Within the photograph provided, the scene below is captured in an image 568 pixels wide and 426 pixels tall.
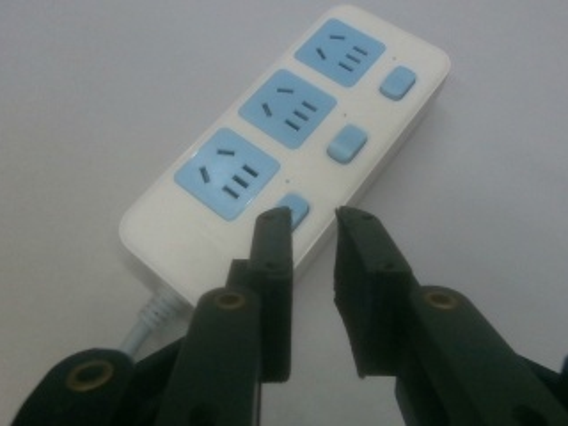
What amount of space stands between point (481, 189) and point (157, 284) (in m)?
0.164

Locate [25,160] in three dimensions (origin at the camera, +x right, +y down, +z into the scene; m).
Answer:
(-0.138, -0.028, 0.203)

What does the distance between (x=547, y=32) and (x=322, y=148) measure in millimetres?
174

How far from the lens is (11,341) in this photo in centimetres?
16.8

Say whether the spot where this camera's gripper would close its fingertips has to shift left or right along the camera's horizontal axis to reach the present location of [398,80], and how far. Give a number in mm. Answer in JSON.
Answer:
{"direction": "right", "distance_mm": 46}

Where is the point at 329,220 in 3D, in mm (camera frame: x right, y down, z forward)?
(18, 3, 156)

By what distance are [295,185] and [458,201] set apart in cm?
8.6

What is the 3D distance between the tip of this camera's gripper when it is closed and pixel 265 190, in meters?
0.053

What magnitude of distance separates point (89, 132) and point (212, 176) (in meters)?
0.093

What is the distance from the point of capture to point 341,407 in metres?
0.157

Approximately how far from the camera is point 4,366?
6.46 inches

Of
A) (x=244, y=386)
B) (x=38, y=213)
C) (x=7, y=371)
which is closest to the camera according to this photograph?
(x=244, y=386)

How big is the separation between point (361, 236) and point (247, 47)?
182 millimetres

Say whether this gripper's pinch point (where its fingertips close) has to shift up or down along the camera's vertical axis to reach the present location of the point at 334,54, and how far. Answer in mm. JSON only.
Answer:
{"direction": "up", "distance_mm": 84}

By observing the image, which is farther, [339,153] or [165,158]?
[165,158]

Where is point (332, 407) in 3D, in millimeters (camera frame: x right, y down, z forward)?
(20, 79, 157)

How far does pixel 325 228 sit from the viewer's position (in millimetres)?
156

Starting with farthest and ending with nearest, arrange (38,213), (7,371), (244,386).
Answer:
(38,213)
(7,371)
(244,386)

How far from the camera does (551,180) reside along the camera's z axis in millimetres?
194

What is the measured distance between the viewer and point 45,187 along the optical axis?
19.7cm

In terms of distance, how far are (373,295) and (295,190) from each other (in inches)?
3.60

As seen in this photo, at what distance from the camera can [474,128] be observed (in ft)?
0.676

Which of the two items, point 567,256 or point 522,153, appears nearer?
point 567,256

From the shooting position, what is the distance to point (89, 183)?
0.197 metres

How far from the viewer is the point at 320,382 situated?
160 millimetres

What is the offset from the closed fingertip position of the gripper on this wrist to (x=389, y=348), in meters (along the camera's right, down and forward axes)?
(0.013, 0.020, -0.036)

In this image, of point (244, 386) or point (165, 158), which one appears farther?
point (165, 158)
